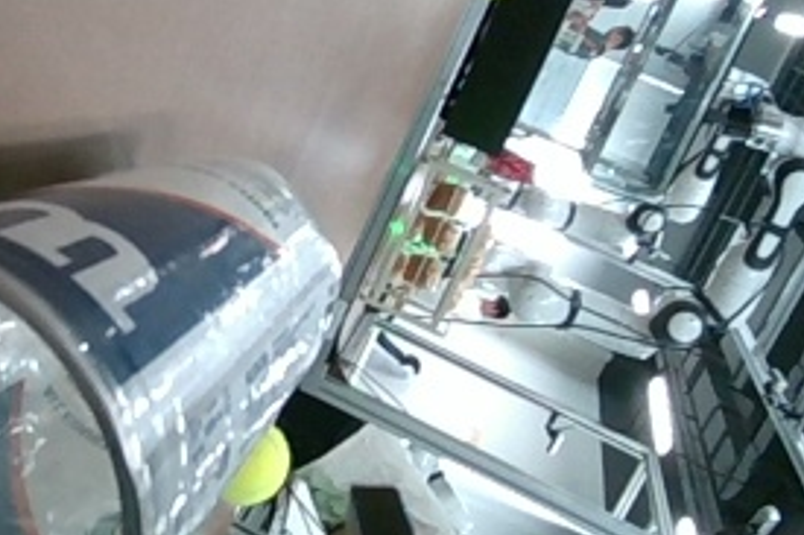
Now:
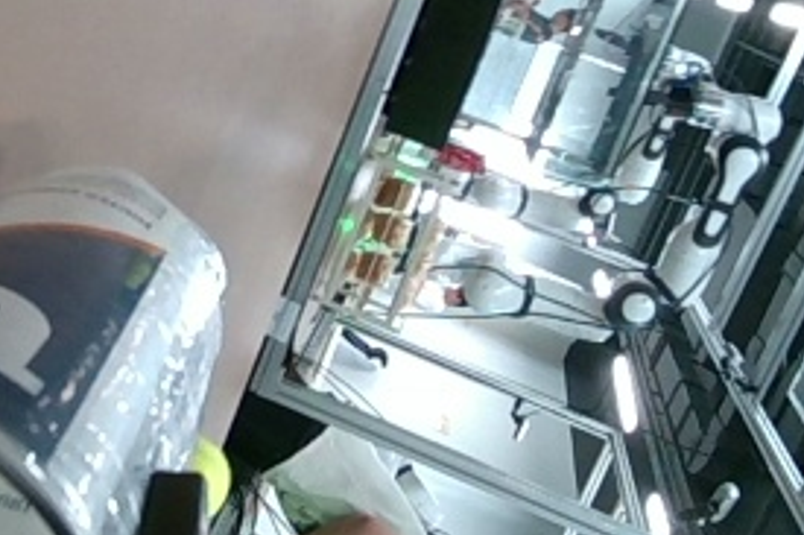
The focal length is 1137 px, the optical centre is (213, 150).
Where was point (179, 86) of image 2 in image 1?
[287, 72]
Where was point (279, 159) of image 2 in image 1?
[352, 155]
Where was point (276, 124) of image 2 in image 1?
[353, 119]
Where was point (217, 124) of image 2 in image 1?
[310, 112]
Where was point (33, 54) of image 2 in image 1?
[187, 28]
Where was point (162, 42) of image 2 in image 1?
[281, 27]
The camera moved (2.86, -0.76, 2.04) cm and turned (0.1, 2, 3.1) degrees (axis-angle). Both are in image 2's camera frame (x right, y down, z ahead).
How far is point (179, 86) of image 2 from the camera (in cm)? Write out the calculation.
In image 1: (287, 72)
Lens distortion: small
With the camera's turn undone = (287, 72) rotated by (-0.1, -2, -3.1) degrees = (243, 71)
Disparity in x = 243 - 179 = 64 px
Pixels from centre = 243 - 213 = 30 px
Depth = (focal length * move right - pixels from centre * move ahead) / disparity = (1137 * 2.86 - 30 * 2.04) / 64 = (3251.82 - 61.2) / 64 = 3190.62 / 64 = 49.9 cm
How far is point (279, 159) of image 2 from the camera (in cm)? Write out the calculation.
In image 1: (352, 155)
Lens distortion: small
With the camera's turn undone = (352, 155) rotated by (-0.1, -2, -3.1) degrees = (312, 151)
Disparity in x = 312 - 279 = 33 px
Pixels from centre = 312 - 213 = 99 px
Depth = (focal length * move right - pixels from centre * move ahead) / disparity = (1137 * 2.86 - 99 * 2.04) / 33 = (3251.82 - 201.96) / 33 = 3049.86 / 33 = 92.4 cm
